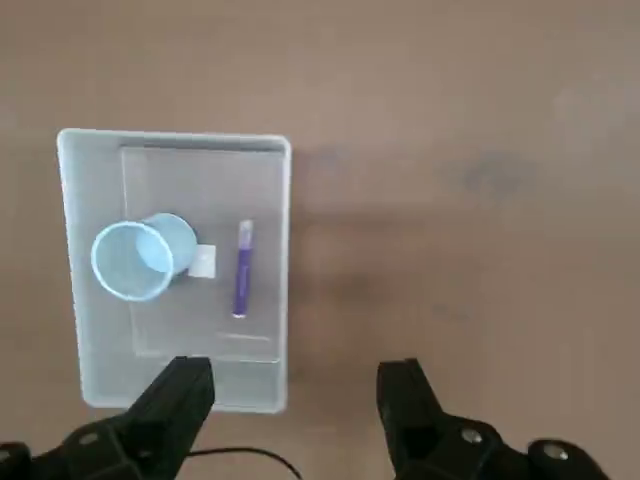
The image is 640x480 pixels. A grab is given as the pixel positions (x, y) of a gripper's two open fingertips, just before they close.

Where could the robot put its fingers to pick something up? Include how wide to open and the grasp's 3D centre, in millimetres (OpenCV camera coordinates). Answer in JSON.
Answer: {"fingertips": [[138, 197], [146, 243]], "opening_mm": 53, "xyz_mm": [-206, -27, 440]}

